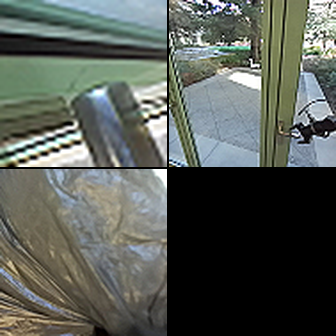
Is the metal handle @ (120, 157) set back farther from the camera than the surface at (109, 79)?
Nope.
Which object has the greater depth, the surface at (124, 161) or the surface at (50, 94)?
The surface at (50, 94).
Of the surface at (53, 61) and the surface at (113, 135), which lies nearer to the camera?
The surface at (113, 135).
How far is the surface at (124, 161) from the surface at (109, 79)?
13.8 cm.
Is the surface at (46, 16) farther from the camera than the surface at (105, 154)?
Yep.
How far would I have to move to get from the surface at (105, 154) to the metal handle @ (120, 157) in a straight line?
0.7 cm.
